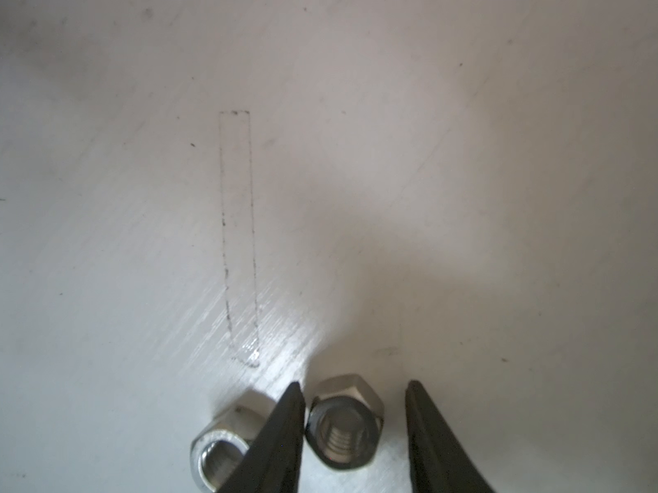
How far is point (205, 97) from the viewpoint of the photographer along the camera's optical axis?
0.10m

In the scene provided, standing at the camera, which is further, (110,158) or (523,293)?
(110,158)

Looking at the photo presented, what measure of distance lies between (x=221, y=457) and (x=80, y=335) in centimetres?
7.0

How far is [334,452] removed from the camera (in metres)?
0.09

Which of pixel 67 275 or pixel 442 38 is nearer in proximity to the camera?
pixel 442 38

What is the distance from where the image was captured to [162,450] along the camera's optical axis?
113 millimetres

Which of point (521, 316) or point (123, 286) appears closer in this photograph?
point (521, 316)

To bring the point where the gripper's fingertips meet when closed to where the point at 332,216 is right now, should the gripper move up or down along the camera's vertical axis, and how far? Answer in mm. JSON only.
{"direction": "up", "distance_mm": 58}

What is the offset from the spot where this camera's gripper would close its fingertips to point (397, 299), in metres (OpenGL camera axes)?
(0.016, 0.031, 0.000)

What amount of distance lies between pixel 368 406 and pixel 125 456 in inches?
3.83

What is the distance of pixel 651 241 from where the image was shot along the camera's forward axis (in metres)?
0.08

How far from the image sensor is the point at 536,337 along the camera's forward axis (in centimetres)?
8.7

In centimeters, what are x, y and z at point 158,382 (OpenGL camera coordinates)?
(-6.3, -4.8, -11.2)

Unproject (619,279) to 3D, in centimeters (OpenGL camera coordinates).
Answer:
(9.4, -1.0, -8.1)

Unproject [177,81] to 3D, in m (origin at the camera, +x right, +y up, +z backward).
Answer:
(-0.055, 0.057, -0.106)

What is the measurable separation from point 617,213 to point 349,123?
0.300 ft

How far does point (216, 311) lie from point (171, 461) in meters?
0.06

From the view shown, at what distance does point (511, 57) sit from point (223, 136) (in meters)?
0.10

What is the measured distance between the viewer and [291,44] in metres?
0.10

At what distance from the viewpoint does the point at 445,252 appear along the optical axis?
9.1 cm

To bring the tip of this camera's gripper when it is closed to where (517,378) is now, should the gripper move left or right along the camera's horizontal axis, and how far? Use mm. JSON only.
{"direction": "right", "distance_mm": 56}

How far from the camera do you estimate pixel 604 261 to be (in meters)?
0.08

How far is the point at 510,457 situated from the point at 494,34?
5.27 inches

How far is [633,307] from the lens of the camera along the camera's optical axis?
8.1cm

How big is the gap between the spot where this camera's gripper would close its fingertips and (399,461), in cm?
2.9
